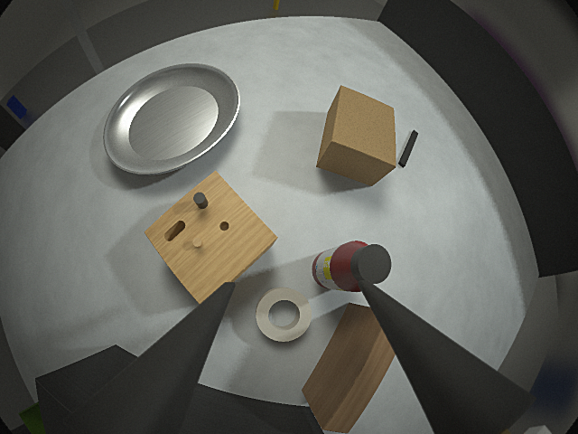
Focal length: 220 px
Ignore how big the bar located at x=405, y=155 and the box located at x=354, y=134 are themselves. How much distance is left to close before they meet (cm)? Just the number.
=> 4
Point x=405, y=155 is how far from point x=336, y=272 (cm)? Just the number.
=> 24
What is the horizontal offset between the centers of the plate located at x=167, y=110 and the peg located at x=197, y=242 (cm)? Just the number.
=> 20
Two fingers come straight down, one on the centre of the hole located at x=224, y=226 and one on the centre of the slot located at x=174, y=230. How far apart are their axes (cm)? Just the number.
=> 4
